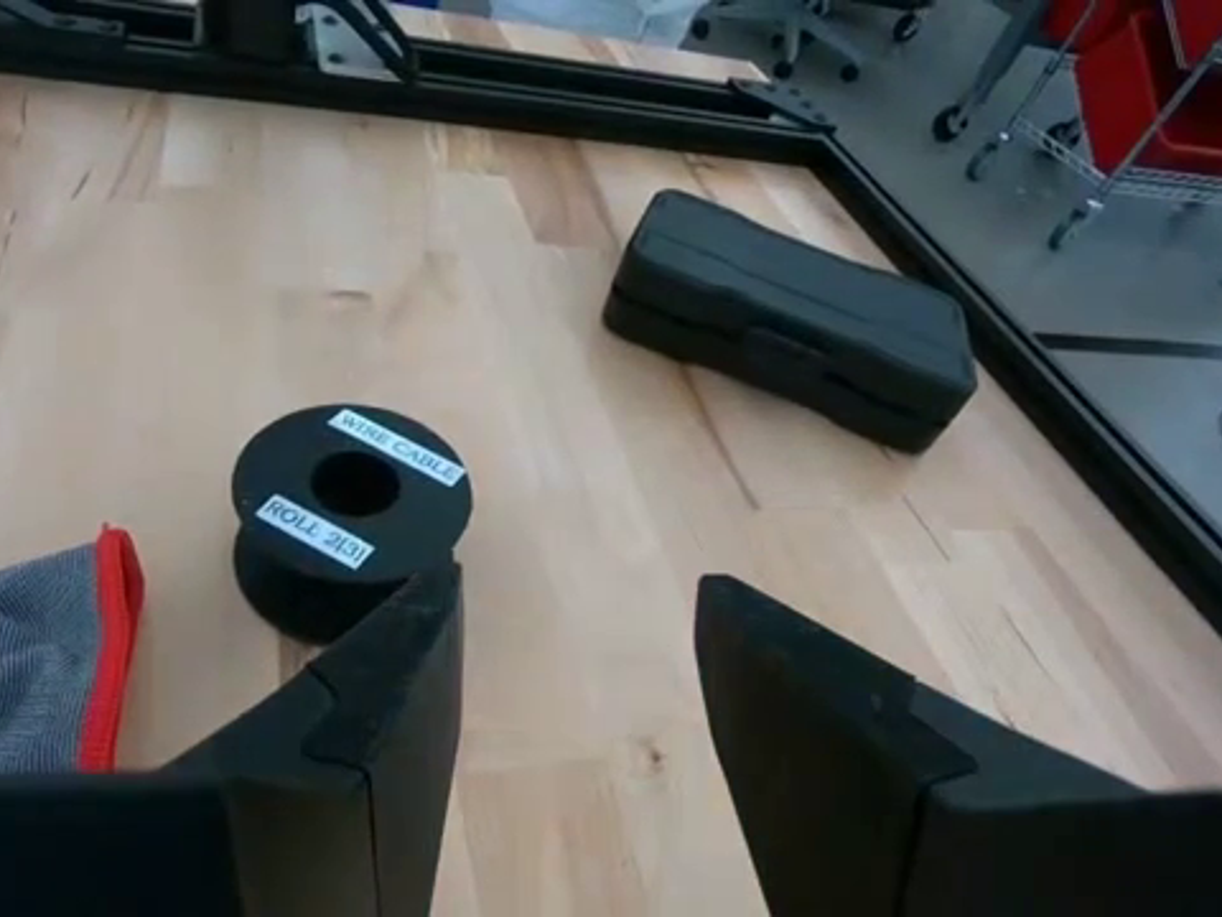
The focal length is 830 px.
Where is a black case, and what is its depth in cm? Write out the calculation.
Position in the image: (785, 322)
Endpoints: (624, 249), (970, 392)
Span in the image = √((970 - 624)² + (392 - 249)²) = 374 px
Physical span ≈ 15.4 cm
Depth = focal length × physical span / span in the image = 830 × 15.4 / 374 = 34.2 cm
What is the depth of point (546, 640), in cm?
25.3
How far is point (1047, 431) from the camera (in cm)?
39.3
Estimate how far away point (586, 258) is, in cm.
41.2
